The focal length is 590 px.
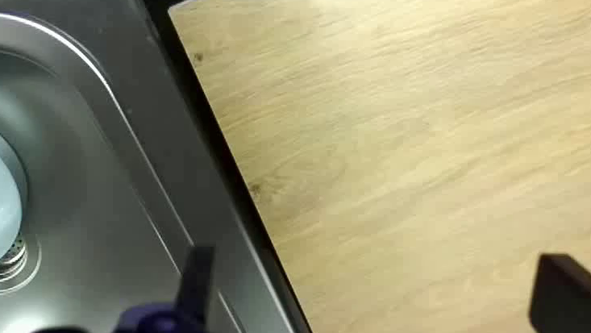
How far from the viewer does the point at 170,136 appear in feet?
1.621

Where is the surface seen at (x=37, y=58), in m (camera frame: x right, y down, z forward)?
(-0.206, -0.086, 0.466)

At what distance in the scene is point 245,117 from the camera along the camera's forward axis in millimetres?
497

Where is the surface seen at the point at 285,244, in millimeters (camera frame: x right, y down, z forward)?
(-9, 71, 536)

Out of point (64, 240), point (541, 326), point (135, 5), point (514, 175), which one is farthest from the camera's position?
point (64, 240)

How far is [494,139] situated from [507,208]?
7.1cm

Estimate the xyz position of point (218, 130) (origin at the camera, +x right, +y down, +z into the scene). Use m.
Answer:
(-0.067, -0.031, 0.512)

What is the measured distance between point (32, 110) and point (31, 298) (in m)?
0.227

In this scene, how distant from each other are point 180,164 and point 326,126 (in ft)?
0.422

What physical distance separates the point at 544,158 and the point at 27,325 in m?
0.593

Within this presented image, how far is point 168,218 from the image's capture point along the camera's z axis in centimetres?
51.4

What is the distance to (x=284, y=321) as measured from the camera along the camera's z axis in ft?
1.847

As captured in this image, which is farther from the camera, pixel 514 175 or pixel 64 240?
pixel 64 240

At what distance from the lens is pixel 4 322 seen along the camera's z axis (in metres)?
0.672

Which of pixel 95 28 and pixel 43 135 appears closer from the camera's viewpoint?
pixel 95 28

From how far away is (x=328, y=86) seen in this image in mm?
503

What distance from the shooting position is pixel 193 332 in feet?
0.365

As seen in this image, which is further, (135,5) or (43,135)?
(43,135)

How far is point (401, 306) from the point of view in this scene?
1.904ft

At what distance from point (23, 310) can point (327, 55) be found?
1.542 feet

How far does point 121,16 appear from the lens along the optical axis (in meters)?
0.462

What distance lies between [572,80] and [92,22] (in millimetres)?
402

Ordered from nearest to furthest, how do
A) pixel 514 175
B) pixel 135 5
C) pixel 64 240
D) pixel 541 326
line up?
1. pixel 541 326
2. pixel 135 5
3. pixel 514 175
4. pixel 64 240
